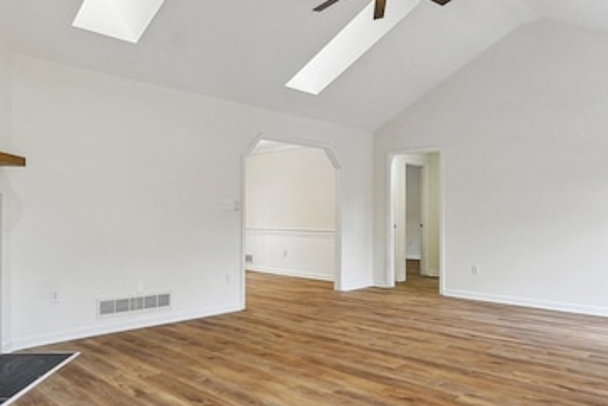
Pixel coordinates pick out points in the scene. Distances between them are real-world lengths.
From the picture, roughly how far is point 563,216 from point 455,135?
182cm

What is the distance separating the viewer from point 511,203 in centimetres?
621

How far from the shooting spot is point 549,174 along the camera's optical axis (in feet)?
19.4

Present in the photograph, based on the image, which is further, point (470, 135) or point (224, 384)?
point (470, 135)

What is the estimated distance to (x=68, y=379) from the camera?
10.6 feet

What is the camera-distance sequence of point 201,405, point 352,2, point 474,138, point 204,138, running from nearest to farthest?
point 201,405 < point 352,2 < point 204,138 < point 474,138

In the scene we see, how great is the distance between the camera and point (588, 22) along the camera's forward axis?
531 cm

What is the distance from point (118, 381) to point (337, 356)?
5.72 ft

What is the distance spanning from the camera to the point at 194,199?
521 cm

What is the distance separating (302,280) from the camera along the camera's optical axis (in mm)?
8284

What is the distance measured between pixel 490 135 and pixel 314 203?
3.31 meters

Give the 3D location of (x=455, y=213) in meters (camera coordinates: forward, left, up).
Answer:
(6.70, -2.20, -0.16)

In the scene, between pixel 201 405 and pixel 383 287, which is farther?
pixel 383 287

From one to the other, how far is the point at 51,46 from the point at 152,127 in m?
1.19

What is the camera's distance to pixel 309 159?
8615mm

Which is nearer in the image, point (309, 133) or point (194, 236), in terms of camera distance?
point (194, 236)

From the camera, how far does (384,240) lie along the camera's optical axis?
300 inches

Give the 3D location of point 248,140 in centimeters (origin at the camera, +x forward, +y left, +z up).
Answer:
(574, 70, 77)

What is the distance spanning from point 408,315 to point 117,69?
417cm

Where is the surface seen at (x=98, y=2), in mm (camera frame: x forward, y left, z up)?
(3969, 1779, 1721)

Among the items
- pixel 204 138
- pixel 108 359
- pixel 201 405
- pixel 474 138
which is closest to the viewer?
pixel 201 405

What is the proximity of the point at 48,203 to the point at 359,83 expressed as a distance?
3.92m

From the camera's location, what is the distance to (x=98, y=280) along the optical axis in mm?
4437
